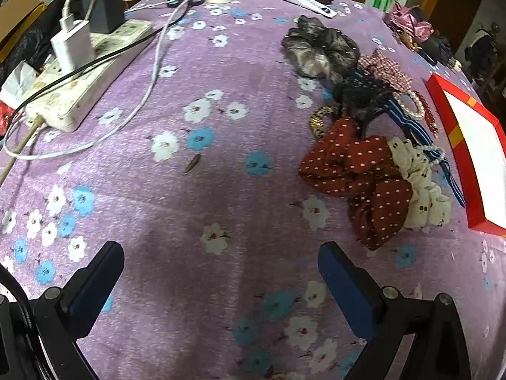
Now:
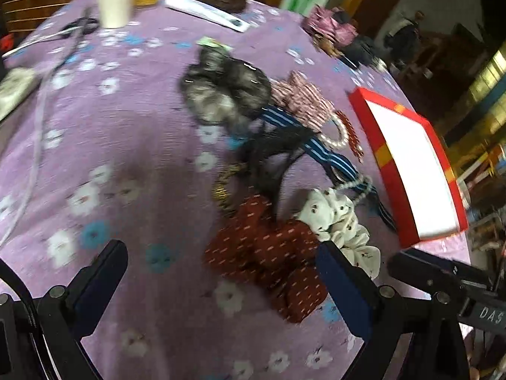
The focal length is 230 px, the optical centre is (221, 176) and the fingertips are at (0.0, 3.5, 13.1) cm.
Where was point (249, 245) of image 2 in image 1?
[341, 155]
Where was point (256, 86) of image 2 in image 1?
[347, 50]
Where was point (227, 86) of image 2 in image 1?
[321, 47]
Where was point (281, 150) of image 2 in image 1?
[368, 102]
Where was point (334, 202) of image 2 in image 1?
[412, 149]
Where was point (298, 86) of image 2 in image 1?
[381, 59]
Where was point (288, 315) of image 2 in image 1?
[369, 236]
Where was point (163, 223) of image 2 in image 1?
[264, 138]
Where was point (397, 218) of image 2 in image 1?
[465, 194]
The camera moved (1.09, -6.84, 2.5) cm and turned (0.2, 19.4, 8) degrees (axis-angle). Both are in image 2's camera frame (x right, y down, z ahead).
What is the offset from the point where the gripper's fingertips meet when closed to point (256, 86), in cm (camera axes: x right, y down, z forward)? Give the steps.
Same point in image 1: (347, 50)
Lens distortion: too large to triangulate
Depth ≈ 20.9 cm
Right of the camera ≈ 3.4 cm
Down from the camera ≈ -8.7 cm
Offset = (right, down, depth) - fingertips = (3.4, -8.7, 20.9) - (0.0, 3.5, 13.1) = (3.4, -12.2, 7.8) cm
Between the fingers? no
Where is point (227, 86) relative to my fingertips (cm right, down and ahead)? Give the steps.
Same point in image 1: (321, 47)
Lens distortion: too large to triangulate
Depth ≈ 21.3 cm
Right of the camera ≈ 0.5 cm
Down from the camera ≈ -8.8 cm
Offset = (right, down, depth) - fingertips = (0.5, -8.8, 21.3) - (0.0, 3.5, 13.1) = (0.5, -12.3, 8.2) cm
Between the fingers? no
